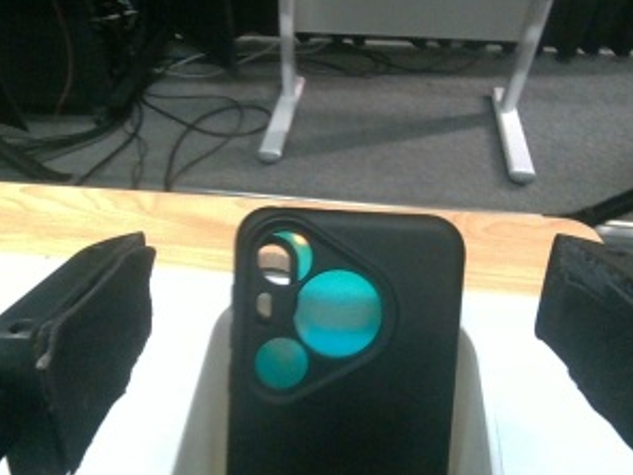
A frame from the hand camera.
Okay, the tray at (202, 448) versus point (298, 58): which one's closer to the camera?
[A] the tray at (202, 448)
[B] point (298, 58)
[A]
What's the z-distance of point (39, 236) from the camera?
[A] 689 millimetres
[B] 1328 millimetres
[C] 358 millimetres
[C]
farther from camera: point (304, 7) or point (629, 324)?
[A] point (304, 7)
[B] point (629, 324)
[A]
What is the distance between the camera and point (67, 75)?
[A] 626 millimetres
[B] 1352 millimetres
[B]
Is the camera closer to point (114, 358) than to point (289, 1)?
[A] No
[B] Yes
[B]
